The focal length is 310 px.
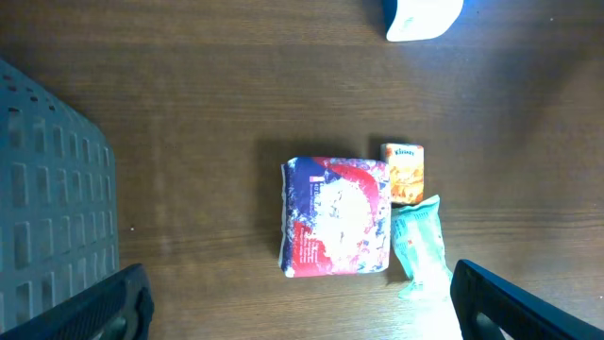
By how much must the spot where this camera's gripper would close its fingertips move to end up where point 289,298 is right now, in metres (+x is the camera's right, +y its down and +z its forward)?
(-0.017, 0.128, 0.291)

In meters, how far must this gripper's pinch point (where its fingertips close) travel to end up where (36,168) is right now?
0.23

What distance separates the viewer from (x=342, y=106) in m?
0.41

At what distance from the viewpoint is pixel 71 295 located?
0.800 feet

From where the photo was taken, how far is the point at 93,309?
73 mm

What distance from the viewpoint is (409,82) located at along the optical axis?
0.43 metres

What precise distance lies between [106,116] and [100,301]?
367mm

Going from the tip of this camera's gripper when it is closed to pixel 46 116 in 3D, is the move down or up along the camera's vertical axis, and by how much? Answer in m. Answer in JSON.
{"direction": "up", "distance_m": 0.078}

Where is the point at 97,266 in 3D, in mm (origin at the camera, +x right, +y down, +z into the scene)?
(-201, 94, 297)

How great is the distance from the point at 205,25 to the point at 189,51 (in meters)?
0.04

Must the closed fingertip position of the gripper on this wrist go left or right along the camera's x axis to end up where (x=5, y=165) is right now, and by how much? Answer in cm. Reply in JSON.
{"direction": "left", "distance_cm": 18.3}

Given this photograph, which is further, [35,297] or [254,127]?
[254,127]

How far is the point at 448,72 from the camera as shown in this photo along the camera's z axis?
44.1cm

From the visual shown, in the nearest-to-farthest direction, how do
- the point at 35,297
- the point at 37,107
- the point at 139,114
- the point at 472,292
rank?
the point at 472,292 < the point at 35,297 < the point at 37,107 < the point at 139,114

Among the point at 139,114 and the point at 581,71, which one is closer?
the point at 139,114

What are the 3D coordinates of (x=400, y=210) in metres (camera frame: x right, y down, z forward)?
(0.124, 0.050, 0.390)

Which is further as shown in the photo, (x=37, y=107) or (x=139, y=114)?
(x=139, y=114)

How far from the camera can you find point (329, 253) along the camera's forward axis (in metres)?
0.34

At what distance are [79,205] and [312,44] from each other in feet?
1.08

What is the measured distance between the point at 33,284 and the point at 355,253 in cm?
27.7

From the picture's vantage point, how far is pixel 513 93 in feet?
1.49

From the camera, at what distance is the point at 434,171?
0.43 meters

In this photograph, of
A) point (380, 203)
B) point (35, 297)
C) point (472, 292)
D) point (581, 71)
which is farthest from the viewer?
point (581, 71)

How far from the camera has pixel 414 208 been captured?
0.39 m

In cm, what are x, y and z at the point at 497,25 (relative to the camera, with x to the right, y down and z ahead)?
(29.4, -22.0, 45.9)

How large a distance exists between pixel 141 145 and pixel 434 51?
0.42 meters

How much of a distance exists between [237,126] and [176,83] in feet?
0.31
